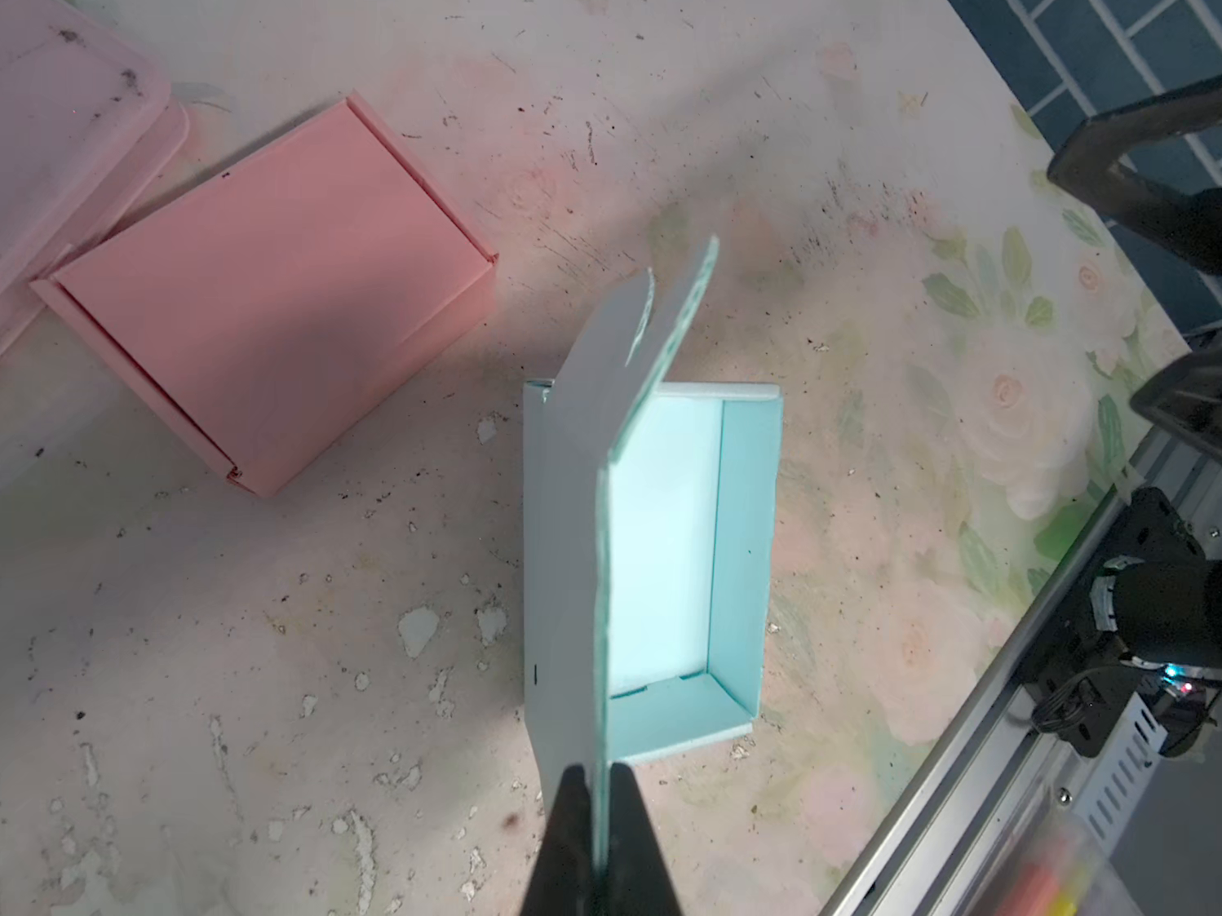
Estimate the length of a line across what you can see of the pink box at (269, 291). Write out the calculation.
Physical span ≈ 15.3 cm
Edges: (142, 398), (418, 167)
Apparent span = sqrt((418 - 142)^2 + (398 - 167)^2) = 360 px
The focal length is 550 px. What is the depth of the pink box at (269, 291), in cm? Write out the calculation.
Depth = focal length * physical span / apparent span = 550 * 15.3 / 360 = 23.4 cm
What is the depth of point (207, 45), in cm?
29.2
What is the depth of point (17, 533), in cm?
23.3
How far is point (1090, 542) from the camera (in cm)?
40.4
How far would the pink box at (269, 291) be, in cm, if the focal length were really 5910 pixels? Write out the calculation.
Depth = focal length * physical span / apparent span = 5910 * 15.3 / 360 = 251.2 cm
